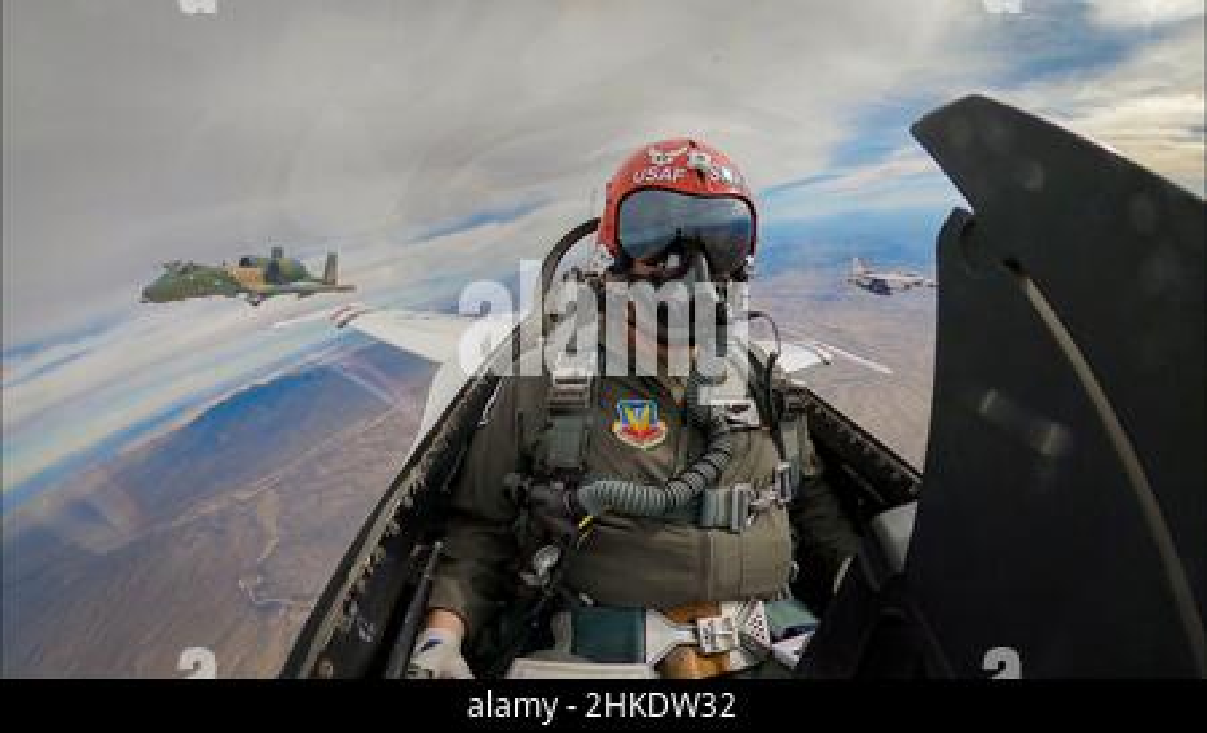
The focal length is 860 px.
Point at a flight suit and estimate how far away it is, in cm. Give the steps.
Location: (628, 538)
Edge pixels: (451, 500), (854, 532)
Size in pixels = √((854 − 451)² + (532 − 500)²) = 404 px
True size ≈ 65.6 cm
Depth = focal length × true size / size in pixels = 860 × 65.6 / 404 = 139.6 cm
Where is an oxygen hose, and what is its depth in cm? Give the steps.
Location: (698, 417)
Edge pixels: (647, 514), (706, 261)
Size in pixels = √((706 − 647)² + (514 − 261)²) = 260 px
True size ≈ 39.7 cm
Depth = focal length × true size / size in pixels = 860 × 39.7 / 260 = 131.3 cm
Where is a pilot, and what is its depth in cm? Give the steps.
Location: (639, 479)
Edge pixels: (586, 672), (730, 162)
Size in pixels = √((730 − 586)² + (672 − 162)²) = 530 px
True size ≈ 85.8 cm
Depth = focal length × true size / size in pixels = 860 × 85.8 / 530 = 139.2 cm
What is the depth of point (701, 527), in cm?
133.8
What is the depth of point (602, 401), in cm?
145.2
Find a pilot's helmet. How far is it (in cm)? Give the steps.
Location: (679, 208)
Edge pixels: (607, 197), (757, 218)
Size in pixels = √((757 − 607)² + (218 − 197)²) = 151 px
True size ≈ 26.3 cm
Depth = focal length × true size / size in pixels = 860 × 26.3 / 151 = 149.8 cm
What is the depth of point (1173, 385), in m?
0.577
